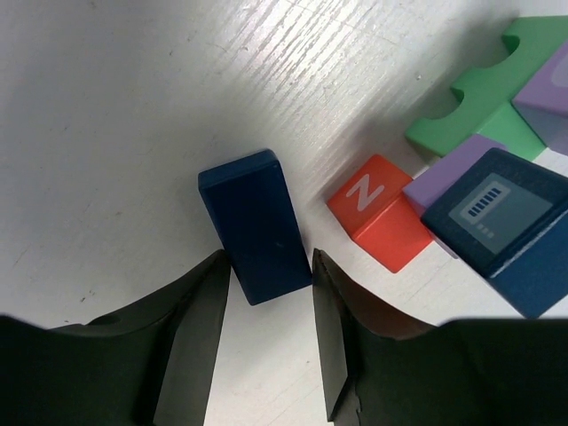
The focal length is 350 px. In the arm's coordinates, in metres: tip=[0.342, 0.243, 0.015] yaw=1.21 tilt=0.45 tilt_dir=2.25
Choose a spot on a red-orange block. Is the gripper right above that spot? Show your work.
Red-orange block: pixel (369, 206)
Where the gripper would land: (269, 256)
Offset right in the picture ≈ 0.032 m
Offset up in the picture ≈ 0.030 m
Picture right, in the arm's axes = (cos(yaw), sin(yaw)) = (cos(1.21), sin(1.21)) = (0.353, 0.936)
Picture up, in the arm's axes = (-sin(yaw), cos(yaw)) = (-0.936, 0.353)
Move = offset right × picture right + offset up × picture up = 0.032 × (0.353, 0.936) + 0.030 × (-0.936, 0.353) = (-0.017, 0.041) m
Target = tip + move = (0.342, 0.243) + (-0.017, 0.041) = (0.325, 0.284) m
Length of the move = √((-0.017)² + 0.041²) = 0.044 m
Lined up (within 0.02 m)? 0.044 ≥ 0.02, so no
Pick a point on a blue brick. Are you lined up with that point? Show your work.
Blue brick: pixel (243, 191)
Where the gripper would land: (269, 256)
Offset right in the picture ≈ -0.011 m
Offset up in the picture ≈ 0.035 m
Picture right, in the arm's axes = (cos(yaw), sin(yaw)) = (cos(1.21), sin(1.21)) = (0.353, 0.936)
Picture up, in the arm's axes = (-sin(yaw), cos(yaw)) = (-0.936, 0.353)
Move = offset right × picture right + offset up × picture up = -0.011 × (0.353, 0.936) + 0.035 × (-0.936, 0.353) = (-0.037, 0.002) m
Target = tip + move = (0.342, 0.243) + (-0.037, 0.002) = (0.305, 0.245) m
Length of the move = √((-0.037)² + 0.002²) = 0.037 m
Lined up (within 0.02 m)? 0.037 ≥ 0.02, so no
